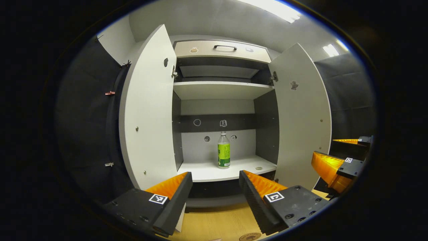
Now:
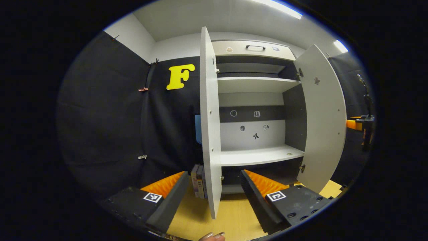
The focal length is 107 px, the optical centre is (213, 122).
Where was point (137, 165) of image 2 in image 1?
[105, 172]
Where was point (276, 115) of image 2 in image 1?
[245, 124]
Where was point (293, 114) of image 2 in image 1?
[264, 124]
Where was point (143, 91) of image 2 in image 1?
[110, 95]
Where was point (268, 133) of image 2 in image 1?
[235, 144]
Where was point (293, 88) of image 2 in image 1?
[266, 94]
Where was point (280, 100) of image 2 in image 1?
[251, 108]
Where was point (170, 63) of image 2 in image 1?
hidden
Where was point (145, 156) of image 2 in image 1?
[112, 164]
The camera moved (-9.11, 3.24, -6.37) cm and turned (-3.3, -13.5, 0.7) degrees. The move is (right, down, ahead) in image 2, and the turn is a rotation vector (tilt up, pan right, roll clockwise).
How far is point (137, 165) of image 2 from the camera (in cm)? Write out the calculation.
Match in image 1: (105, 172)
Lens distortion: too large to triangulate
Estimated depth: about 69.2 cm
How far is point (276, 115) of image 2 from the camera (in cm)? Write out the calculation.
Match in image 1: (245, 124)
Lens distortion: too large to triangulate
Estimated depth: about 69.1 cm
